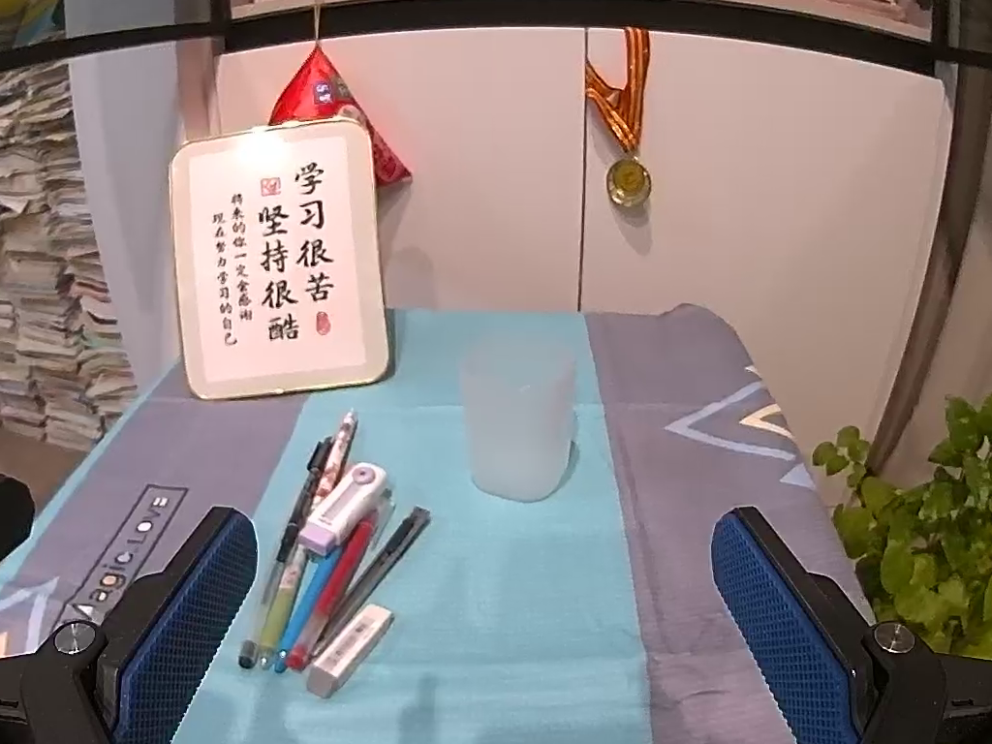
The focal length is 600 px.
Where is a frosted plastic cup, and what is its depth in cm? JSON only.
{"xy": [537, 436], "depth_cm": 37.2}
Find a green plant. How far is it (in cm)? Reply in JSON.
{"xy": [967, 554], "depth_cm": 42.9}
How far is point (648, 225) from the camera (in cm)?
76.6
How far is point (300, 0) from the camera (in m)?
0.691
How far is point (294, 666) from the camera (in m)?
0.272
